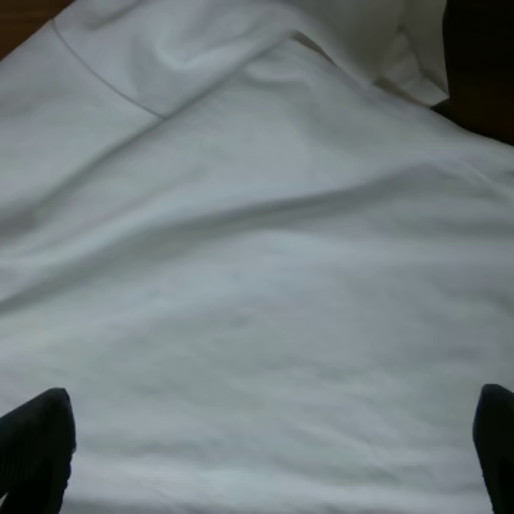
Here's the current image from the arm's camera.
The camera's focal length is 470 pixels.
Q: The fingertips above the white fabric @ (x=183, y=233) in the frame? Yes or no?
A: no
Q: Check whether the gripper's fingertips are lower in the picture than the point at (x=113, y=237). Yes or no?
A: yes
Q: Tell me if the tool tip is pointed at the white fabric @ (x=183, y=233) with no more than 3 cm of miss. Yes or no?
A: no
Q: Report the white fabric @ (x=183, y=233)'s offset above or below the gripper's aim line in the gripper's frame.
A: 2.2 cm down
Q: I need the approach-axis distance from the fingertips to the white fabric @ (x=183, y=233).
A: 16.1 cm
